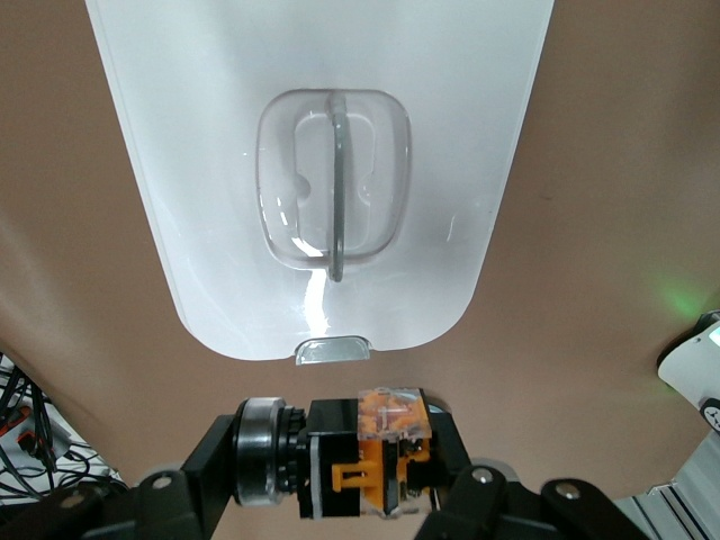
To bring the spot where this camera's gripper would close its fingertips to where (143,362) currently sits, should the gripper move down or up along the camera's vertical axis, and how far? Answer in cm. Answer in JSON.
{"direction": "down", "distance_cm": 5.8}

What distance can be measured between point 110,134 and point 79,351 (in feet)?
0.969

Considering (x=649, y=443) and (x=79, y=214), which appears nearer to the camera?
(x=79, y=214)

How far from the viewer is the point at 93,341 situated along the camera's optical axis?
0.524 metres

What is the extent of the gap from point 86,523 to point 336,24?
0.223m

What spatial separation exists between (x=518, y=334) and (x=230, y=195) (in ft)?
1.626

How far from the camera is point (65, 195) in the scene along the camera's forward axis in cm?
40.8

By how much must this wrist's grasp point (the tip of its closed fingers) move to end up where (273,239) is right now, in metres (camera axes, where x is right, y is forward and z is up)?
(-0.049, 0.130, 0.082)

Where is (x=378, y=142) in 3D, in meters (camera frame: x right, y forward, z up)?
(0.010, 0.261, 0.078)

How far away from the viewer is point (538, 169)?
18.20 inches

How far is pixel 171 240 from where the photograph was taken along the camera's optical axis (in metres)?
0.280

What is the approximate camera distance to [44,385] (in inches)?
22.03

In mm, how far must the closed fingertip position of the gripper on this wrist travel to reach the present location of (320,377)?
475

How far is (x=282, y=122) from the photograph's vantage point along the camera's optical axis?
0.810 ft

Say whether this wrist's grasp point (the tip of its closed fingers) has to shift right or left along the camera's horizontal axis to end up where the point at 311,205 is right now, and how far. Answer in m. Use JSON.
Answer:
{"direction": "left", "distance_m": 0.022}

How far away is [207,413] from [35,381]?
222mm

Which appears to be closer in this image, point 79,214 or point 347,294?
point 347,294

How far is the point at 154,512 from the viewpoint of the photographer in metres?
0.097

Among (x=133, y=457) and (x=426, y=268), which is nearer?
(x=426, y=268)

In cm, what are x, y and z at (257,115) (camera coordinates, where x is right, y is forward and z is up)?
(-5.8, 24.0, 8.7)

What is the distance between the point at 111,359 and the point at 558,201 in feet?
1.889

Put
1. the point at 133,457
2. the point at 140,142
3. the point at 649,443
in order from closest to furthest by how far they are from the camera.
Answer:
the point at 140,142
the point at 133,457
the point at 649,443

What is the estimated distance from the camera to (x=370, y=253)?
31.1 centimetres

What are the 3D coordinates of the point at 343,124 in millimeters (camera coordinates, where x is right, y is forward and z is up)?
(-11, 246, 84)

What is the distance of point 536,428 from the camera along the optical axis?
0.812 m

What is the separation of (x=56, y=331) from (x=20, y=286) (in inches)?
2.80

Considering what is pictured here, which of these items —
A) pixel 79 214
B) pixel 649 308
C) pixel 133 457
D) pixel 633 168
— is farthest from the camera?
pixel 133 457
